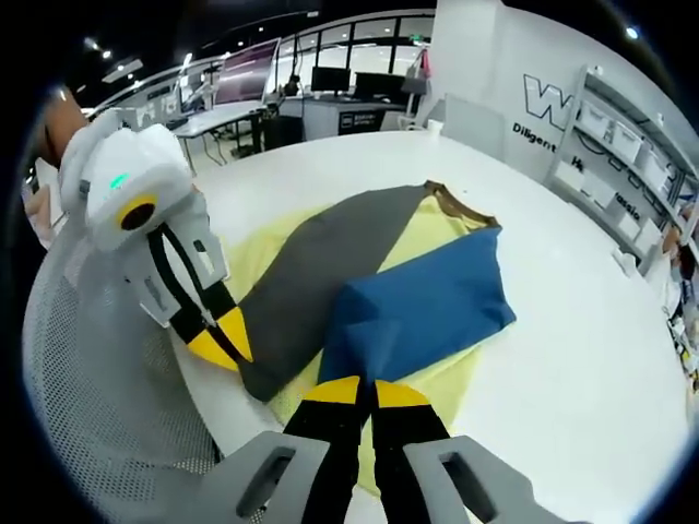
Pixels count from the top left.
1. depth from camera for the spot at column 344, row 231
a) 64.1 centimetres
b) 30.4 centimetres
b
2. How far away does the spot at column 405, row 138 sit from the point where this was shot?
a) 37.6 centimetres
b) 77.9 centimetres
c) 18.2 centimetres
b
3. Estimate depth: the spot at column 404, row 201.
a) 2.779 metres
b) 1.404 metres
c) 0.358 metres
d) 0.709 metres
c
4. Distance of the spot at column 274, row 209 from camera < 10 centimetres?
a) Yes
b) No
b
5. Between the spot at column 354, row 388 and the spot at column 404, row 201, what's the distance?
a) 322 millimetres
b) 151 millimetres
a
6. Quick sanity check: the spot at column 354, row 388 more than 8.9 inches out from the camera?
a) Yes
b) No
b
